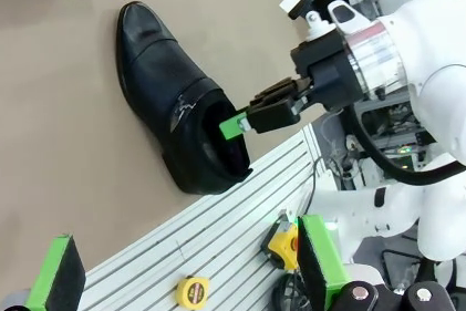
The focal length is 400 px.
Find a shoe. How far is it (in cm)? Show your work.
Position in the image: (167, 92)
Opposite edges: (123, 8), (230, 186)
Apparent size = √((230 − 123)² + (186 − 8)²) = 208 px
Real size ≈ 27.0 cm
Distance from the camera = focal length × real size / apparent size = 400 × 27.0 / 208 = 51.9 cm
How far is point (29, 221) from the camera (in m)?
0.404
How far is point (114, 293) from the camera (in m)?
0.599
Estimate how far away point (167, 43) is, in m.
0.523
